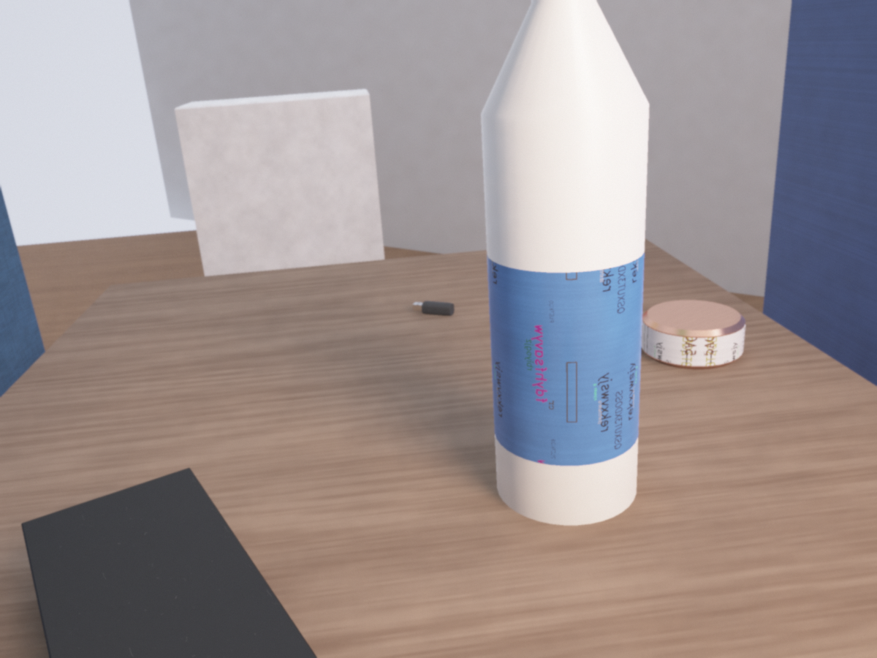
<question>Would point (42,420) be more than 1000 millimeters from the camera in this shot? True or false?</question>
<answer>False</answer>
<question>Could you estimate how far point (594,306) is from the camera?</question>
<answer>398 millimeters</answer>
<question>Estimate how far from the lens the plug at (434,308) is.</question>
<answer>795 millimeters</answer>
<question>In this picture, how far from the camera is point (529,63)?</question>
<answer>374 millimeters</answer>
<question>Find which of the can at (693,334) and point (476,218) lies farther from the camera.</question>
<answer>Point (476,218)</answer>
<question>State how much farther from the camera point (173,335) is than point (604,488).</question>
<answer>354 millimeters</answer>
